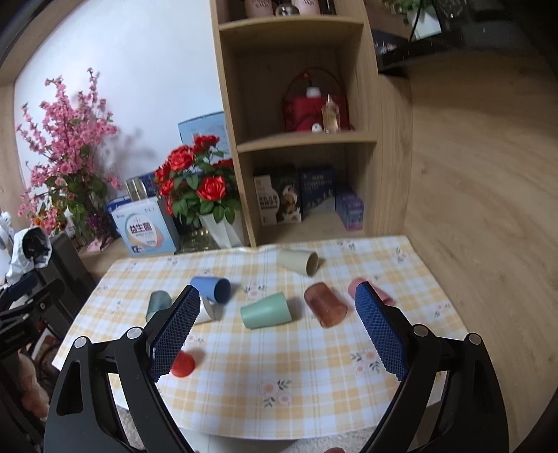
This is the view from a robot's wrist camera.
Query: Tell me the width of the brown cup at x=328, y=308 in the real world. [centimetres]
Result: Close to 6.0 centimetres.
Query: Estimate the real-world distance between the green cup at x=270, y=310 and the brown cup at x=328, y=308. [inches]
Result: The distance is about 4.8 inches.
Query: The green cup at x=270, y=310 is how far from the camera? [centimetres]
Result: The green cup at x=270, y=310 sits about 44.1 centimetres away.
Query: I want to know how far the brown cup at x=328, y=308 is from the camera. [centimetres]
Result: It's about 41.4 centimetres away.
